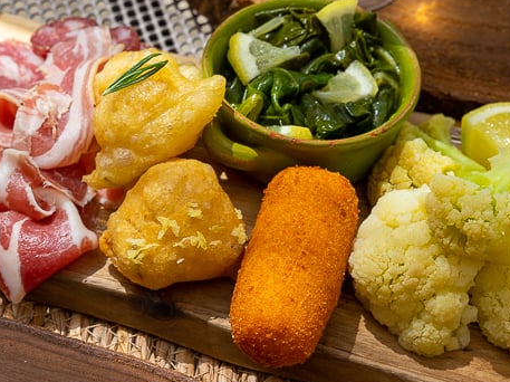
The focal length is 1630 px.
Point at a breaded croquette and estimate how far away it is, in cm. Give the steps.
Pixel: (294, 265)
Edge pixels: (261, 364), (324, 169)
Apparent size = sqrt((324 - 261)^2 + (364 - 169)^2) = 205 px
True size: about 8.3 cm
Distance from the camera = focal length * true size / apparent size = 1630 * 8.3 / 205 = 66.0 cm
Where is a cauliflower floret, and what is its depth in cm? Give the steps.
Pixel: (412, 275)
Edge pixels: (379, 198), (446, 351)
Apparent size = sqrt((446 - 379)^2 + (351 - 198)^2) = 167 px
True size: about 6.7 cm
Distance from the camera = focal length * true size / apparent size = 1630 * 6.7 / 167 = 65.4 cm
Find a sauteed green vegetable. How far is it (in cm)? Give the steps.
Pixel: (314, 72)
Edge pixels: (221, 69), (400, 76)
Apparent size = sqrt((400 - 221)^2 + (76 - 69)^2) = 179 px
True size: about 7.8 cm
Distance from the camera = focal length * true size / apparent size = 1630 * 7.8 / 179 = 71.0 cm
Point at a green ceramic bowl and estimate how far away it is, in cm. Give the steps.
Pixel: (281, 150)
Edge pixels: (220, 110), (413, 106)
Apparent size = sqrt((413 - 220)^2 + (110 - 106)^2) = 193 px
True size: about 8.3 cm
Distance from the camera = focal length * true size / apparent size = 1630 * 8.3 / 193 = 70.1 cm
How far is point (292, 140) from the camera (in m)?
0.681
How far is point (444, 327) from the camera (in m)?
0.653
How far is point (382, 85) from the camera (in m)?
0.708
